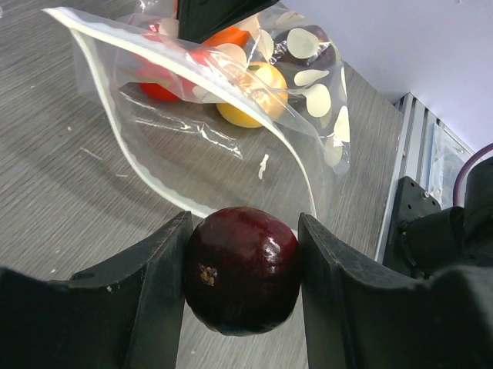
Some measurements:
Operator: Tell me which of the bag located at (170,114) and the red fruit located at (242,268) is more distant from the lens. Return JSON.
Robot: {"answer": "bag"}
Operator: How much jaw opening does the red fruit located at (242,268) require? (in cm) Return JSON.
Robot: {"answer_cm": 4.6}
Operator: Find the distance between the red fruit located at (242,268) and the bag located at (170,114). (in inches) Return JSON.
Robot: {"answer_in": 7.8}
